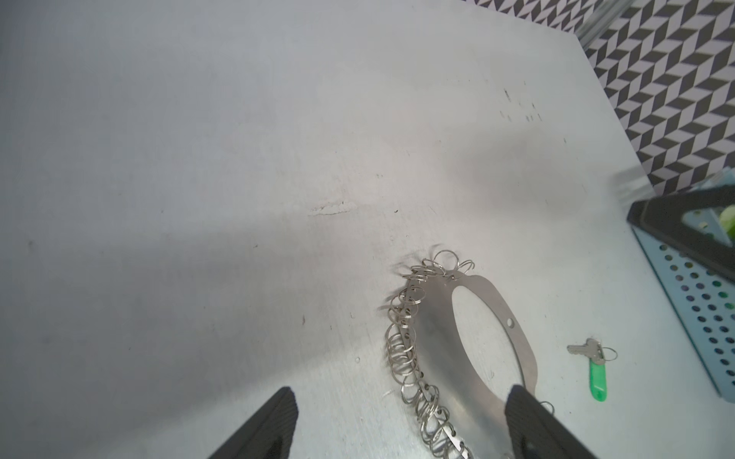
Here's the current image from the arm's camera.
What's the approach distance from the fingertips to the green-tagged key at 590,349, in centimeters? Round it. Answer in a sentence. To be level with the green-tagged key at 590,349, the gripper must still advance 14 cm.
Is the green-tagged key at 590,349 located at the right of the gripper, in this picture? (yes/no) Yes.
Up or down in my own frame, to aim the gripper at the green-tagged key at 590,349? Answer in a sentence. In gripper coordinates, the vertical direction toward the green-tagged key at 590,349 is down.
